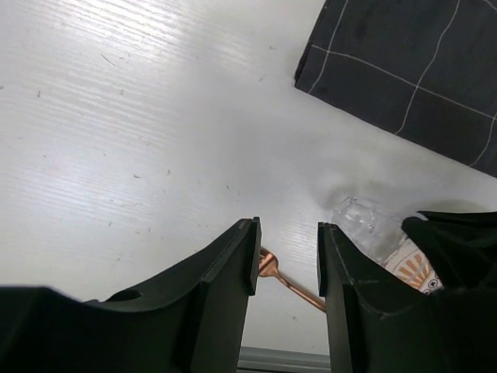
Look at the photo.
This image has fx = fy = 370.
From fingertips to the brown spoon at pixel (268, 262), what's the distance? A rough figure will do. 0.22 m
